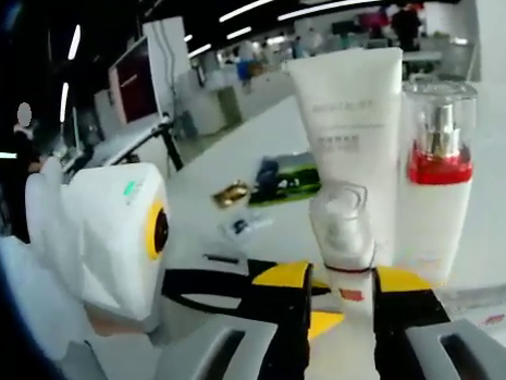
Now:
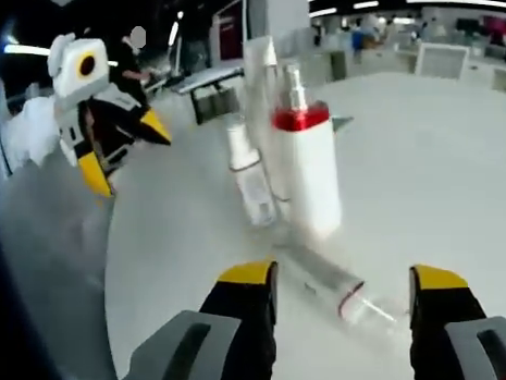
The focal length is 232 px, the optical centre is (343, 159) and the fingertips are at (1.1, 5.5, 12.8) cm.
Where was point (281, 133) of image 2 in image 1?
[430, 189]
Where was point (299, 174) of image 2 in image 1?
[452, 230]
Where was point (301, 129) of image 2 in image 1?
[463, 179]
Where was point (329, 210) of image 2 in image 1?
[452, 255]
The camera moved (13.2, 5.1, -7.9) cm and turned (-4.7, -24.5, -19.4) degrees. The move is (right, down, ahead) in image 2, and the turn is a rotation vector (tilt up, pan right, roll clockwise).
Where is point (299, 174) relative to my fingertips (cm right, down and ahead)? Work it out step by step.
In image 1: (452, 230)
Lens distortion: significant, but it mostly cancels in the depth
With the camera's turn undone = (452, 230) rotated by (4.7, 24.5, 19.4) degrees = (563, 292)
Disparity in x = 563 - 299 = 264 px
Pixels from centre = 563 - 343 = 220 px
Depth = (focal length * move right - pixels from centre * move ahead) / disparity = (232 * 13.2 - 220 * (-7.9)) / 264 = (3062.4 - (-1738)) / 264 = 4800.4 / 264 = 18.2 cm
Right of the camera = (x - centre x) * depth / focal length = (299 - 343) * 18.2 / 232 = -3.5 cm
Down from the camera = (y - centre y) * depth / focal length = (174 - 159) * 18.2 / 232 = 1.2 cm
Offset = (right, down, depth) - fingertips = (-3.5, 1.2, 18.2) - (1.1, 5.5, 12.8) = (-4.6, -4.3, 5.4) cm
Is that point where the fingertips would close? no
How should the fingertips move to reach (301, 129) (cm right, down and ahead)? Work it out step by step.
In image 1: (463, 179)
Lens distortion: significant, but it mostly cancels in the depth
With the camera's turn undone = (463, 179) rotated by (4.7, 24.5, 19.4) degrees = (613, 240)
Disparity in x = 613 - 301 = 312 px
Pixels from centre = 613 - 343 = 270 px
Depth = (focal length * move right - pixels from centre * move ahead) / disparity = (232 * 13.2 - 270 * (-7.9)) / 312 = (3062.4 - (-2133)) / 312 = 5195.4 / 312 = 16.7 cm
Right of the camera = (x - centre x) * depth / focal length = (301 - 343) * 16.7 / 232 = -3.0 cm
Down from the camera = (y - centre y) * depth / focal length = (129 - 159) * 16.7 / 232 = -2.2 cm
Offset = (right, down, depth) - fingertips = (-3.0, -2.2, 16.7) - (1.1, 5.5, 12.8) = (-4.1, -7.7, 3.9) cm
Is that point where the fingertips would close? no
